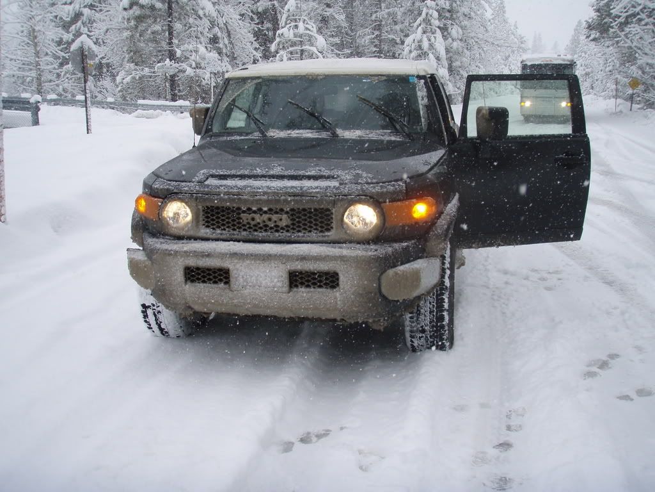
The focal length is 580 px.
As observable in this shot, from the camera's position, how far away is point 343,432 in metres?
2.87

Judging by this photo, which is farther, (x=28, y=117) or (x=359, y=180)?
(x=28, y=117)

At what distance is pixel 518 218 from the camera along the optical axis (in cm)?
426

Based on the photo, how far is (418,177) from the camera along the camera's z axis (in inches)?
125

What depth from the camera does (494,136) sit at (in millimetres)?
3785

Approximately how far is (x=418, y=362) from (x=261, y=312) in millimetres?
1074

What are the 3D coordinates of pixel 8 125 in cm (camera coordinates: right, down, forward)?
(-1052, -396, 1909)

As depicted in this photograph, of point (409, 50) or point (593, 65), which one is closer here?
point (409, 50)

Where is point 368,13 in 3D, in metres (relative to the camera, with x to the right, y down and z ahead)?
(2.50, -14.29, 35.66)

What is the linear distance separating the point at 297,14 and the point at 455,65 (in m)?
10.4

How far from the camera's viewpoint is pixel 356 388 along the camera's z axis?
11.0 feet

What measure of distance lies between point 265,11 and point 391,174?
3202 centimetres

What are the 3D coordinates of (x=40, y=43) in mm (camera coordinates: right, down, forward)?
(-13258, -9327, 26734)

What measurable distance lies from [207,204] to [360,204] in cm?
85

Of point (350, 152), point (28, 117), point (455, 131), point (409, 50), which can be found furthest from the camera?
point (409, 50)

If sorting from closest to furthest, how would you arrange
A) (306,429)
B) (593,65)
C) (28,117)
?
1. (306,429)
2. (28,117)
3. (593,65)

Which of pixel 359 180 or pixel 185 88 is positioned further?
pixel 185 88

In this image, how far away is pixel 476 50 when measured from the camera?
1282 inches

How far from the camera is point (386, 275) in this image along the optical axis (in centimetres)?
303

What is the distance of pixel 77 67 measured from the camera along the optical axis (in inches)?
487

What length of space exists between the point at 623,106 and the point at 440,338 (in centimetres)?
3270

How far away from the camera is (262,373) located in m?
3.49

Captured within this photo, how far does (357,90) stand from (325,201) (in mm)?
1370
